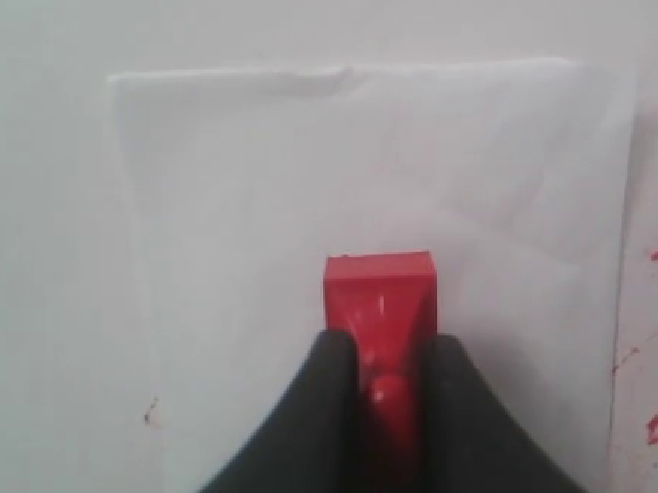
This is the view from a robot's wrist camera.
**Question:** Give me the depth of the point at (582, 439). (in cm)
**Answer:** 17.0 centimetres.

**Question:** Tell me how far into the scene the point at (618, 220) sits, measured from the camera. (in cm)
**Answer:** 16.0 centimetres.

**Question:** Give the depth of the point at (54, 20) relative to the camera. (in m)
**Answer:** 0.155 metres.

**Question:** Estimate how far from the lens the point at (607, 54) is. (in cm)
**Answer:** 15.4 centimetres.

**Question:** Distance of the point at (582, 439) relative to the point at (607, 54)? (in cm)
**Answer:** 8.8 centimetres.

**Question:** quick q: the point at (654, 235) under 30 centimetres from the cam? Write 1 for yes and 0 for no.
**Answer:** 1

